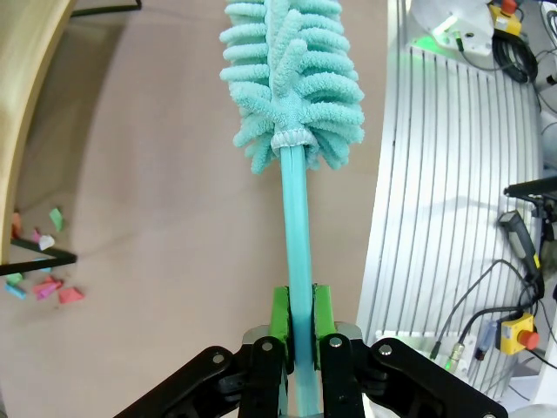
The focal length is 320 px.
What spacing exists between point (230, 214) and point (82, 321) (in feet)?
0.885

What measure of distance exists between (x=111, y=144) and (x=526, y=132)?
2.839 feet

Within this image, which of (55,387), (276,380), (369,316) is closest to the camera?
(276,380)

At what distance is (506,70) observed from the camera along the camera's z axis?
590mm

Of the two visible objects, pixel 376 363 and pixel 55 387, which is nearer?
pixel 376 363

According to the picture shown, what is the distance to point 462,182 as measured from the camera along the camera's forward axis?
57.2 centimetres

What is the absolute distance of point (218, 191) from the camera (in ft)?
1.294

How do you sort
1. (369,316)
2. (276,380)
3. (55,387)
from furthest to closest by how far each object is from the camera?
(369,316) → (55,387) → (276,380)

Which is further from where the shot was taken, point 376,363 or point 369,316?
point 369,316

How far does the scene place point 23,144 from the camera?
0.237 m

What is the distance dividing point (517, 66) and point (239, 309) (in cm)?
84.9

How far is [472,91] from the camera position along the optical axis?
1.921ft

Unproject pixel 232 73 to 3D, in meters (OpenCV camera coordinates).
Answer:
(-0.022, -0.063, 0.132)

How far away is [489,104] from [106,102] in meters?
0.763

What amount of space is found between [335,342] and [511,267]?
680 mm

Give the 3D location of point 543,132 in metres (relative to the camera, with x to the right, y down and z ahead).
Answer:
(0.674, -0.211, 0.595)

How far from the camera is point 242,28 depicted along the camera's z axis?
5.00 inches

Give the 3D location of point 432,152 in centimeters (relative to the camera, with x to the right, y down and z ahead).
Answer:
(29.8, -12.2, 57.0)

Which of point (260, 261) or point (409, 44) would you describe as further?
point (409, 44)

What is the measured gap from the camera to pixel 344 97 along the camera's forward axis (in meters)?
0.133

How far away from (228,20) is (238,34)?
0.349m

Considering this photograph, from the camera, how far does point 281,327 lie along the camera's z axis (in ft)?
0.391

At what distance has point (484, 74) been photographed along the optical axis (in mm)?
592
